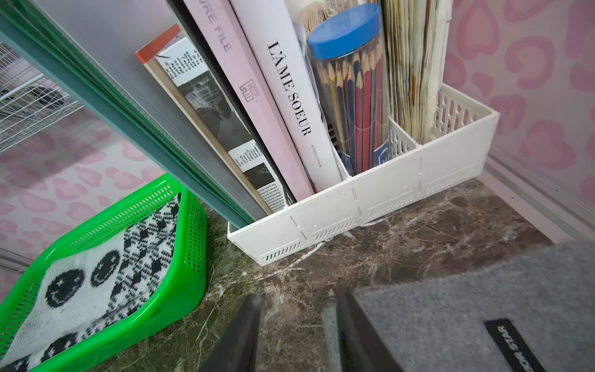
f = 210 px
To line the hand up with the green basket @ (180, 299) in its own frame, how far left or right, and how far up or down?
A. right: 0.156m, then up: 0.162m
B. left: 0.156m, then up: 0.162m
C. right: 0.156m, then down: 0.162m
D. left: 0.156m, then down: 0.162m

D.

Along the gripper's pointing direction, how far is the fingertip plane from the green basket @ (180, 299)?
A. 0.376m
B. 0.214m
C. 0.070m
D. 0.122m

D.

